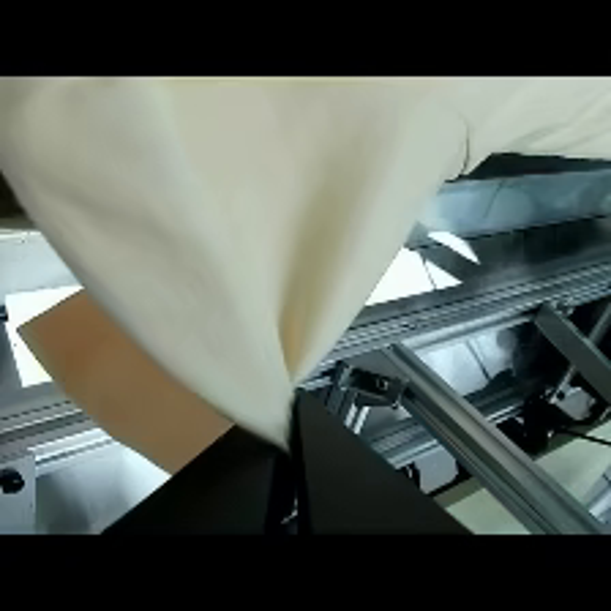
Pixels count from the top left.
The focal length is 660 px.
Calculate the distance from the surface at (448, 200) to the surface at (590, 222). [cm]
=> Just about 17.2 cm.
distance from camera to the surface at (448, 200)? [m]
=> Close to 0.362 m.
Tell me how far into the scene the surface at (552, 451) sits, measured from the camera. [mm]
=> 617 mm, roughly.
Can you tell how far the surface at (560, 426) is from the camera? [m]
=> Its depth is about 0.622 m.
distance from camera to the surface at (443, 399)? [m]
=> Approximately 0.373 m.
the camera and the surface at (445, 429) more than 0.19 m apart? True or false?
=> true
